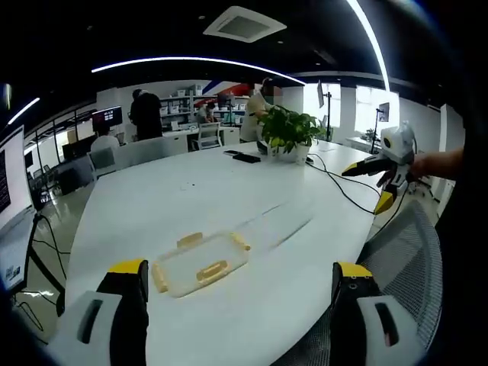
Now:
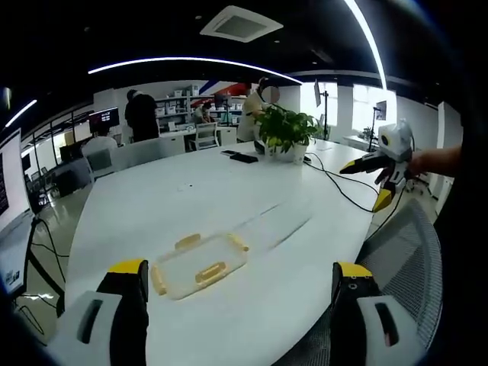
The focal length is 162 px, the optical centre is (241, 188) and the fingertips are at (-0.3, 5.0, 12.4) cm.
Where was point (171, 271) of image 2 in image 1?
[172, 269]
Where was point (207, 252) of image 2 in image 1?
[208, 251]
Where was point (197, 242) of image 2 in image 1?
[198, 240]
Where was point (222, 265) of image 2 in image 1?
[223, 264]
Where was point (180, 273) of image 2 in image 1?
[181, 271]
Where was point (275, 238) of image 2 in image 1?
[277, 237]
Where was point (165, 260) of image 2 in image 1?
[166, 258]
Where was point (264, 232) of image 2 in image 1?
[266, 232]
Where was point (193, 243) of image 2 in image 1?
[195, 242]
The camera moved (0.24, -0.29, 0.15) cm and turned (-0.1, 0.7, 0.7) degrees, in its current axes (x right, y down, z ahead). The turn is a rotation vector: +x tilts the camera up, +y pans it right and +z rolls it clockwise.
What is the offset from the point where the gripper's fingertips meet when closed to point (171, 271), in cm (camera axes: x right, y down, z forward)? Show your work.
In image 1: (172, 269)
Lens distortion: too large to triangulate
Depth by eye ≈ 26.2 cm
Right of the camera ≈ -13.7 cm
Down from the camera ≈ 16.1 cm
Offset = (right, down, depth) - fingertips = (-13.7, 16.1, 26.2) - (-0.3, 5.0, 12.4) = (-13.4, 11.1, 13.8) cm
Between the fingers? no
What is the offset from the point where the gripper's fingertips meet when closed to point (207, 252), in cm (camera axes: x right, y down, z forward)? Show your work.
In image 1: (208, 251)
Lens distortion: small
With the camera's turn undone = (208, 251) rotated by (0.1, -0.7, -0.7) degrees = (207, 251)
Parallax in y = 251 - 252 = -1 px, too small to triangulate
Depth by eye ≈ 31.5 cm
Right of the camera ≈ -7.3 cm
Down from the camera ≈ 13.4 cm
Offset = (right, down, depth) - fingertips = (-7.3, 13.4, 31.5) - (-0.3, 5.0, 12.4) = (-7.0, 8.4, 19.1) cm
Between the fingers? no
